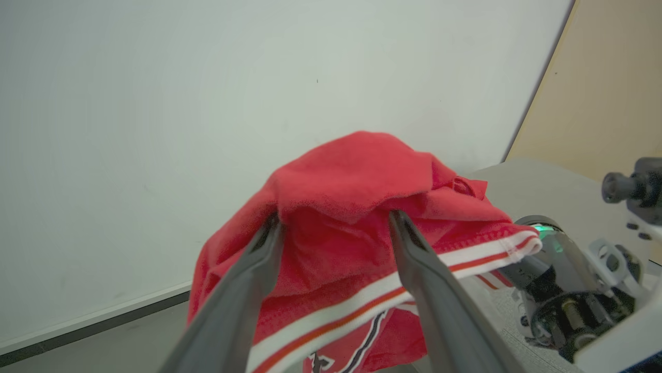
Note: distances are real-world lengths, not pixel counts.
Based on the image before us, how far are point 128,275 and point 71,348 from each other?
0.779 feet

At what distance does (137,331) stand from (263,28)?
81.4cm

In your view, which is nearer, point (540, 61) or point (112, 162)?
point (112, 162)

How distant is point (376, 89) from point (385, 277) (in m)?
0.745

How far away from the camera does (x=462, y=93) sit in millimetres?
1016

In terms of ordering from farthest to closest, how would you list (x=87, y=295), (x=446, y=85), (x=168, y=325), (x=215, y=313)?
(x=446, y=85), (x=168, y=325), (x=87, y=295), (x=215, y=313)

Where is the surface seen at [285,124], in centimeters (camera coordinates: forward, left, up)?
(65.2, 11.8, 19.1)

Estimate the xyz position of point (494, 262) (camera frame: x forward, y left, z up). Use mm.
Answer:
(135, -88, -35)

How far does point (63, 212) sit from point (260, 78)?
0.480 meters

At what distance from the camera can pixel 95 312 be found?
23.27 inches

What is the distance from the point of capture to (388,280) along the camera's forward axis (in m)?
0.124

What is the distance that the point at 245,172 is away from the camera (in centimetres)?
65.1

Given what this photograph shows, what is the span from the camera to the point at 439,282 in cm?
7.2

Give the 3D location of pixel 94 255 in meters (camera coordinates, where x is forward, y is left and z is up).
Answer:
(0.535, 0.522, -0.127)

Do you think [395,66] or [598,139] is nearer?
[395,66]

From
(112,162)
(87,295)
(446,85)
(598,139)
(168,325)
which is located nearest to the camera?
(112,162)

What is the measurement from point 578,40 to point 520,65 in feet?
1.173

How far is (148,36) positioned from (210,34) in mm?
106

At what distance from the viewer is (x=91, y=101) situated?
42.2cm

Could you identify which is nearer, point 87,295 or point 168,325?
point 87,295

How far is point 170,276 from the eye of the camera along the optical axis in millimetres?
664

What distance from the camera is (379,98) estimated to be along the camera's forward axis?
0.789 m

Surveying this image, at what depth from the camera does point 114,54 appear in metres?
0.412
